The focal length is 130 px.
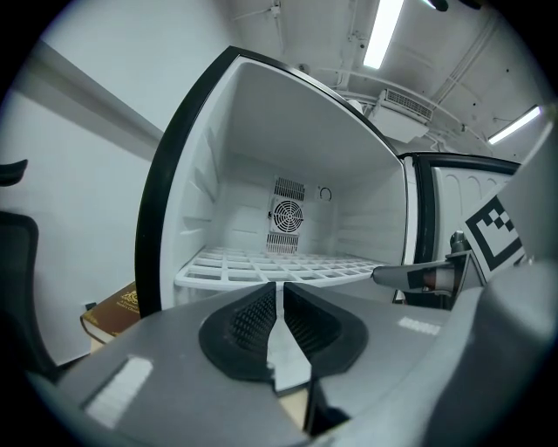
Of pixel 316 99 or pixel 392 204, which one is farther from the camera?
pixel 392 204

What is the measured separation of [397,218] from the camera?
23.1 cm

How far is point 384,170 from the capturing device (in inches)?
10.03

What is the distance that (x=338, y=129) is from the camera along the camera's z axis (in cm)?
18.3

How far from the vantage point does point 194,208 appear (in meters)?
0.111

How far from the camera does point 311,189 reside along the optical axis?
36.2cm

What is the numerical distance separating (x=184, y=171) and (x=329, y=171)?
329 millimetres

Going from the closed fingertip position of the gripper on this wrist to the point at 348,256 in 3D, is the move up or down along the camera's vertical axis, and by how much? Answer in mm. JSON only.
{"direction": "down", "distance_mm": 47}

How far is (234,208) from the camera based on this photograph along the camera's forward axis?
279 millimetres

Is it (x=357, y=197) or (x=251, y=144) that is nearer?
(x=251, y=144)

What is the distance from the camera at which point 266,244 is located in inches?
12.27

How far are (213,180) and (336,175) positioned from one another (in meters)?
0.308

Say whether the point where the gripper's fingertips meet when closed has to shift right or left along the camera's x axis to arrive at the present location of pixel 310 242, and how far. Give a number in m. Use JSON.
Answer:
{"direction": "right", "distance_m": 0.076}

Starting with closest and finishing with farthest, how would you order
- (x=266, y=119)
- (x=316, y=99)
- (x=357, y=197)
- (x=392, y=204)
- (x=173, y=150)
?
(x=173, y=150)
(x=316, y=99)
(x=266, y=119)
(x=392, y=204)
(x=357, y=197)

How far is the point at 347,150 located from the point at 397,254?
240 mm

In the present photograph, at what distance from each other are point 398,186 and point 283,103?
28.8 centimetres

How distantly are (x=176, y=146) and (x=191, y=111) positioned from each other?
0.033 m

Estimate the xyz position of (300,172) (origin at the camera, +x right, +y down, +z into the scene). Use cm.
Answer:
(5.3, -12.9, 34.3)

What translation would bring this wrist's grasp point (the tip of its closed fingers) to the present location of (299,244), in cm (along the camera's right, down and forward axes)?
(4.2, 1.4, 23.9)

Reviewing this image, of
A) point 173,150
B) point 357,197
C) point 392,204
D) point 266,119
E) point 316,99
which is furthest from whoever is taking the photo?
point 357,197

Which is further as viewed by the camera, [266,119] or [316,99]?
[266,119]

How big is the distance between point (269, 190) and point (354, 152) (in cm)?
20.5

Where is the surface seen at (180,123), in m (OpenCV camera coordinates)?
(-0.075, -0.072, 0.071)

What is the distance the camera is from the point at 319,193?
1.224 feet

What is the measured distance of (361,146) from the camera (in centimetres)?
20.8

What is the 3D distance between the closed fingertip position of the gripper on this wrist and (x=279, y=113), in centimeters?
22.4

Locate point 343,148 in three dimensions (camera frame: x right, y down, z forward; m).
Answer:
(0.124, -0.141, 0.227)
